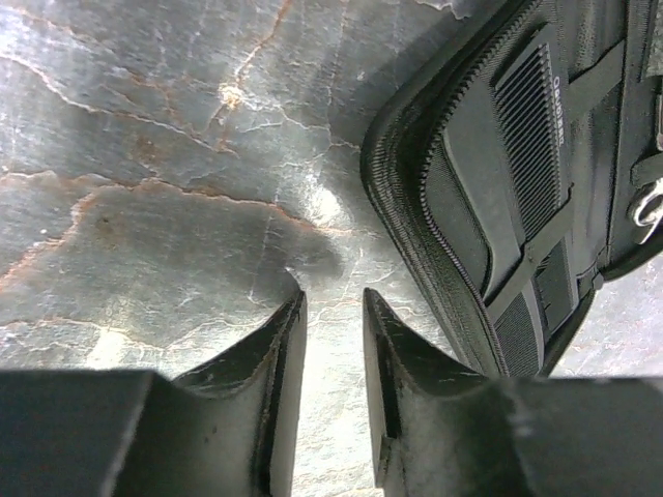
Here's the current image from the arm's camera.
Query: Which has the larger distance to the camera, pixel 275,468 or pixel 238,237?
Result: Pixel 238,237.
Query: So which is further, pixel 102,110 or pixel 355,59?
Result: Pixel 355,59.
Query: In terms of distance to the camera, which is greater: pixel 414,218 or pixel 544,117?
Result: Pixel 544,117.
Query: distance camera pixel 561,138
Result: Roughly 165 mm.
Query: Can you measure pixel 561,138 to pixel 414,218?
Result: Roughly 84 mm.
